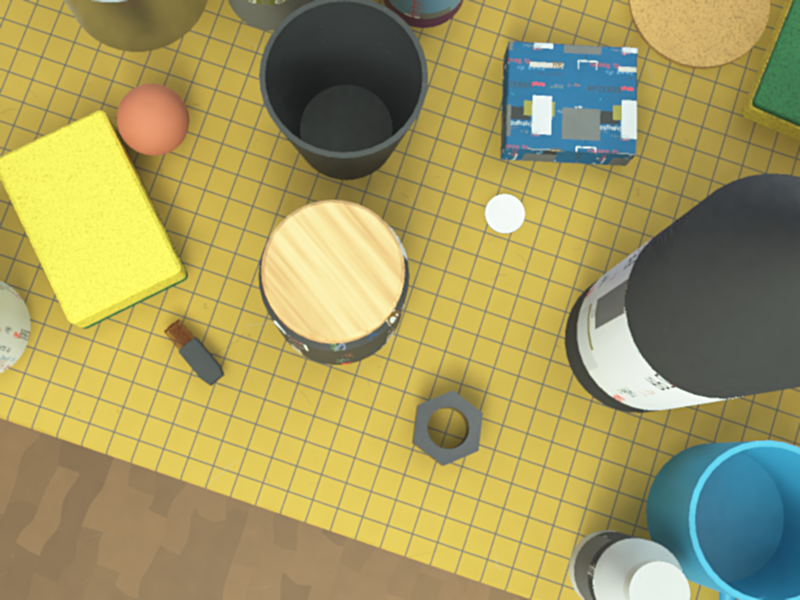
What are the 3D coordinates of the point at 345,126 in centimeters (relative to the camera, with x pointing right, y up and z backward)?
(-3.4, 10.8, -67.8)

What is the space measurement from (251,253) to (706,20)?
0.325 m

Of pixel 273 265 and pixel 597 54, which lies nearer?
pixel 273 265

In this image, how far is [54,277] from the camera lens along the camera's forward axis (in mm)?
631

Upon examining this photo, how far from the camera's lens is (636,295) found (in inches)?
19.42

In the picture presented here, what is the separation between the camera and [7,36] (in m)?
0.683

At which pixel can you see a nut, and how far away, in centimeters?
(469,419), 63.8 centimeters

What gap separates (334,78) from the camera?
672mm

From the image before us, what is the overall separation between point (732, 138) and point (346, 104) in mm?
245

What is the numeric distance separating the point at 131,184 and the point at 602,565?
343 mm

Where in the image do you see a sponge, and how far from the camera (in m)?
(90, 220), 0.637 m

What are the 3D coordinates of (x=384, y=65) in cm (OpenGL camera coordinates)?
(-0.9, 13.8, -64.1)

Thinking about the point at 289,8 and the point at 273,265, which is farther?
the point at 289,8

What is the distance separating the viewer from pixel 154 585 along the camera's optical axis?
139.1 cm

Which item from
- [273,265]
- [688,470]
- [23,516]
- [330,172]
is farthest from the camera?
[23,516]

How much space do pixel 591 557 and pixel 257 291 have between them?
0.251 m

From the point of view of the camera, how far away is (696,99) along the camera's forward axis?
27.28 inches

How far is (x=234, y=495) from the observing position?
648 mm

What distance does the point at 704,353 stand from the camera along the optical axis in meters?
0.433
